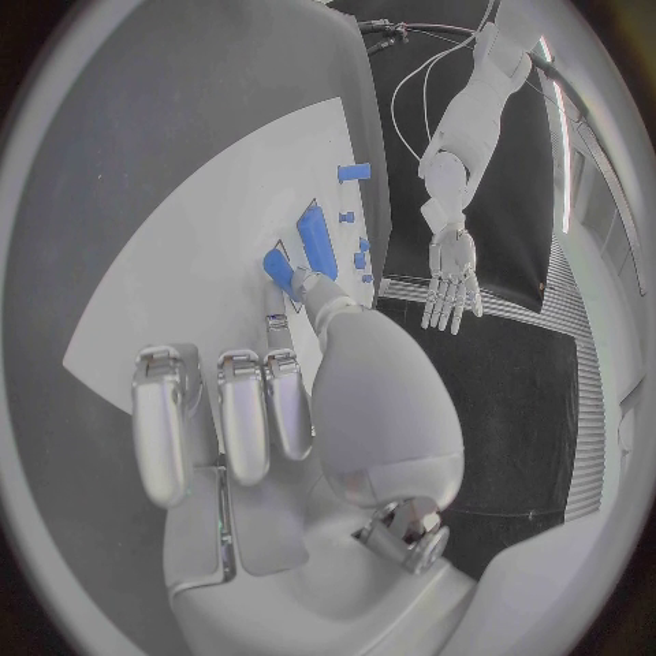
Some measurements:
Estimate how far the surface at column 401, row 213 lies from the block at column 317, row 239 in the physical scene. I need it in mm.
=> Around 816 mm, point to point.
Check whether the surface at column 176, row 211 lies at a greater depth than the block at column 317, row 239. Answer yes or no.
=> no
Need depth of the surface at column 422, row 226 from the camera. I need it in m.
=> That's 0.763 m.
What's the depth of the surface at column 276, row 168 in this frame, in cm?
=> Close to 13.1 cm.
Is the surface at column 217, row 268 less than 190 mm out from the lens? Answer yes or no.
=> yes
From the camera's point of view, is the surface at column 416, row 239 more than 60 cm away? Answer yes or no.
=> yes
